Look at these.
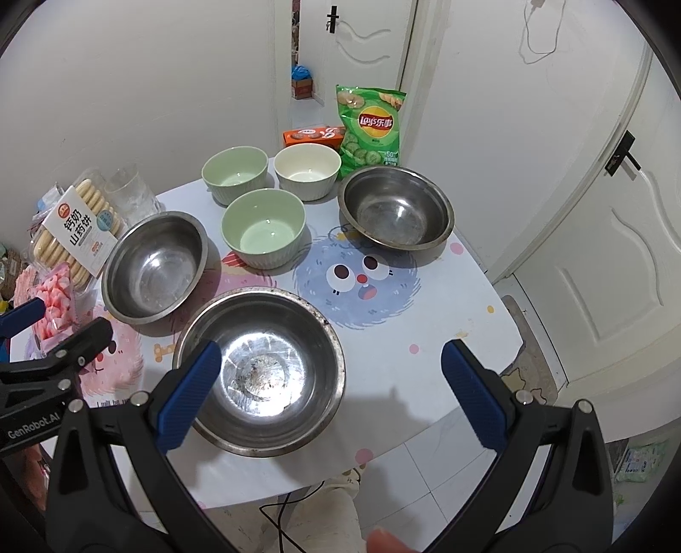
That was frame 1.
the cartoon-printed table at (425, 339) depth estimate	31.2 centimeters.
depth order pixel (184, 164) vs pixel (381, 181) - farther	Pixel (184, 164).
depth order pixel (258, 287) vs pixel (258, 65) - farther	Pixel (258, 65).
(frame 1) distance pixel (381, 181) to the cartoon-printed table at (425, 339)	26.5 centimeters.
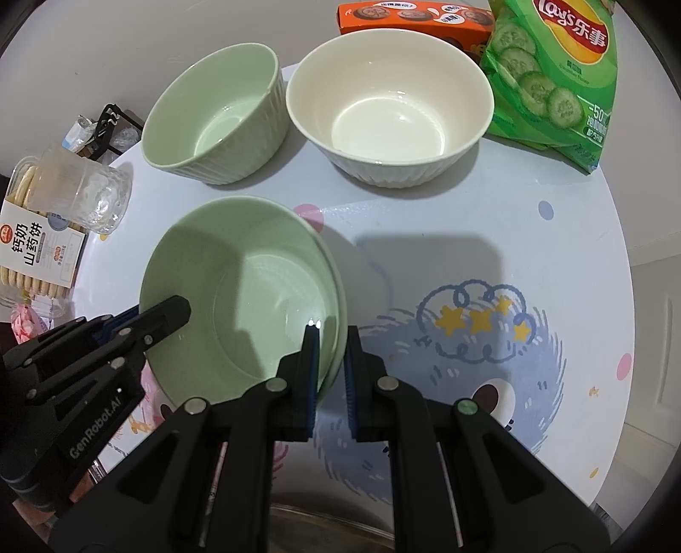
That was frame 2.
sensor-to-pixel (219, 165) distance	14.2 centimeters.
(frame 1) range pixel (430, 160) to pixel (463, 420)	127.5 centimeters.
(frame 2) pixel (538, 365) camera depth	12.0 centimeters.
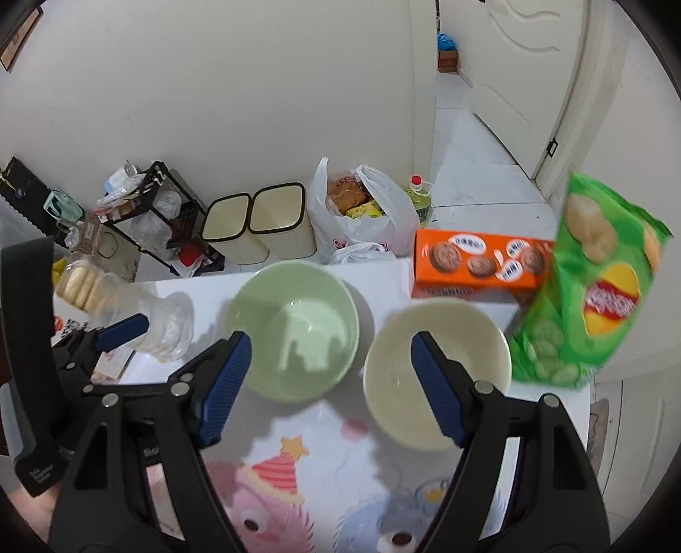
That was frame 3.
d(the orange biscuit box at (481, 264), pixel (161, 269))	147.6 centimeters.
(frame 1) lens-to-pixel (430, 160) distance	125.5 centimeters.
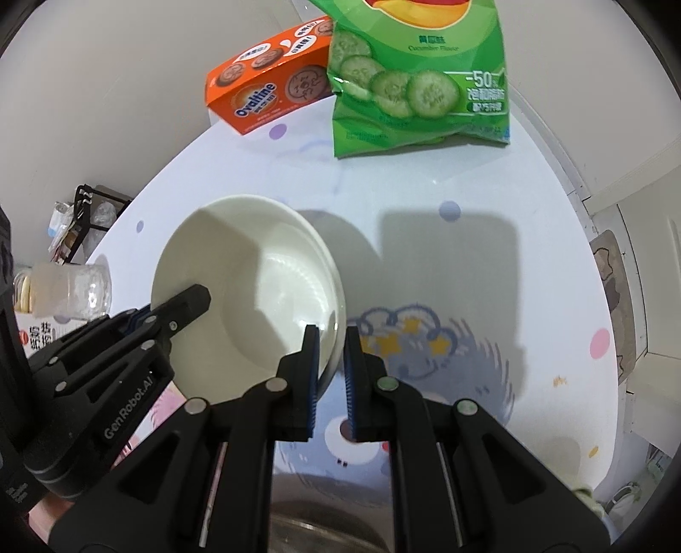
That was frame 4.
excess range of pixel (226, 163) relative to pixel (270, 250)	5.3 centimeters.
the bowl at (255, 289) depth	15.9 centimeters.
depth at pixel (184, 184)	21.9 centimeters.
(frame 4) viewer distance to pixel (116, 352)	8.6 centimeters.
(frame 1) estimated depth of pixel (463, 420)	83.5 centimeters.
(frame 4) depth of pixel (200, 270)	14.2 centimeters.
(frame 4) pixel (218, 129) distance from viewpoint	21.5 centimeters.
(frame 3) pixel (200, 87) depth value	53.4 centimeters.
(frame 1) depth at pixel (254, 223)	38.2 centimeters.
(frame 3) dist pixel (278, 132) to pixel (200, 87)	28.6 centimeters.
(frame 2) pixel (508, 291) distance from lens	13.3 centimeters.
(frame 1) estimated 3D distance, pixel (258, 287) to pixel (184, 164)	94.4 centimeters.
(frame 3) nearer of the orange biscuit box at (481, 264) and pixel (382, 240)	The orange biscuit box at (481, 264).
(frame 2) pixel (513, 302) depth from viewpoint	13.1 centimeters.
